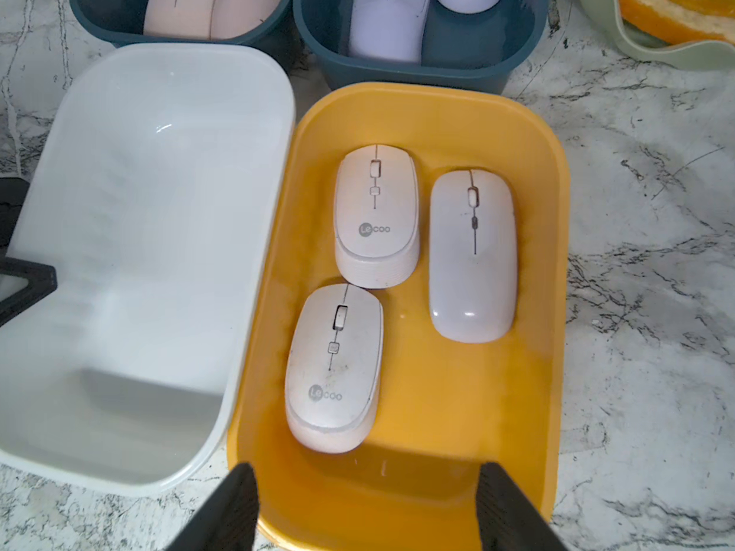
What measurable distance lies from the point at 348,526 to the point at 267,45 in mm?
292

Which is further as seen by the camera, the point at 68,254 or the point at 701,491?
the point at 68,254

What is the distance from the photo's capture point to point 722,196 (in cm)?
27.6

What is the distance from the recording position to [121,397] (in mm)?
278

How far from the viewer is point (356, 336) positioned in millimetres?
252

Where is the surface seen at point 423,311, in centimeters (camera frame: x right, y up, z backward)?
(3.9, -2.3, -27.5)

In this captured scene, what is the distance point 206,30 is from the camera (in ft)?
1.051

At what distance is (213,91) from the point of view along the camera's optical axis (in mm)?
285

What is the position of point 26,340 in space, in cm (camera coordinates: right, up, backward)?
(-21.8, -3.9, -25.7)

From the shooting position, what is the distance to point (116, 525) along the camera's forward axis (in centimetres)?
26.2

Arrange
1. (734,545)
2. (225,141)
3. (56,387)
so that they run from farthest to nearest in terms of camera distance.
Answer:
1. (225,141)
2. (56,387)
3. (734,545)

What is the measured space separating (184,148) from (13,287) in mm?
145

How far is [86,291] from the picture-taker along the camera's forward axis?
287 mm

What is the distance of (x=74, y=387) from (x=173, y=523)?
110mm

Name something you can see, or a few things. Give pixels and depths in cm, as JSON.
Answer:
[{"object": "yellow box", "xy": [548, 352], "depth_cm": 20.1}]

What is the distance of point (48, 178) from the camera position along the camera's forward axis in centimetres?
26.4

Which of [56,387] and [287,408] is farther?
[56,387]

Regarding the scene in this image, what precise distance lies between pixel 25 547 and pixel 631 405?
40.1 centimetres
